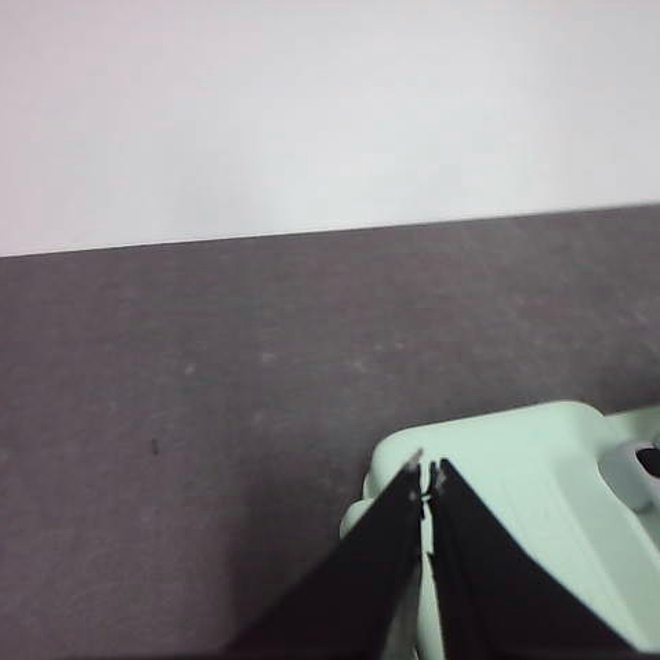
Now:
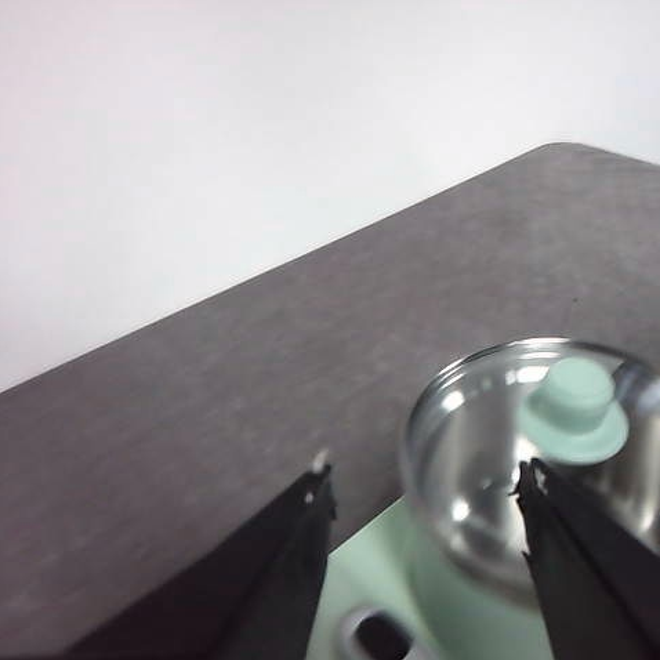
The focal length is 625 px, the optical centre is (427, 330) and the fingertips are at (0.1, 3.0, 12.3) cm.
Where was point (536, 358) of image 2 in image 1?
out of view
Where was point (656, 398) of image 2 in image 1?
out of view
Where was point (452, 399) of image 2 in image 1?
out of view
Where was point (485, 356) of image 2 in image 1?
out of view
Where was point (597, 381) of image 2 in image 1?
out of view
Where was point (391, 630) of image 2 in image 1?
out of view
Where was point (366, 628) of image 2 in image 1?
[646, 453]
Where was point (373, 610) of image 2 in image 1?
[649, 446]
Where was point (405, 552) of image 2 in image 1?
[655, 431]
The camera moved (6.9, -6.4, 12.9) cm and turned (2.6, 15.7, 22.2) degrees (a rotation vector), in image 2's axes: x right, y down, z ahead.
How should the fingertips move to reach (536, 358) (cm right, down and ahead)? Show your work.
Match in image 1: out of view, so can't triangulate
Depth by eye ≈ 35.3 cm
Right of the camera = (x - centre x) · depth / focal length = (536 - 427) · 35.3 / 625 = 6.2 cm
Down from the camera = (y - centre y) · depth / focal length = (358 - 330) · 35.3 / 625 = 1.6 cm
Offset = (right, down, depth) - fingertips = (6.2, 1.6, 35.3) - (0.1, 3.0, 12.3) = (6.1, -1.4, 23.0) cm
Between the fingers? no
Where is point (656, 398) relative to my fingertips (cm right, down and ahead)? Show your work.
Match in image 1: out of view, so can't triangulate
Depth by eye ≈ 34.0 cm
Right of the camera = (x - centre x) · depth / focal length = (656 - 427) · 34.0 / 625 = 12.5 cm
Down from the camera = (y - centre y) · depth / focal length = (398 - 330) · 34.0 / 625 = 3.7 cm
Offset = (right, down, depth) - fingertips = (12.5, 3.7, 34.0) - (0.1, 3.0, 12.3) = (12.4, 0.7, 21.7) cm
Between the fingers? no
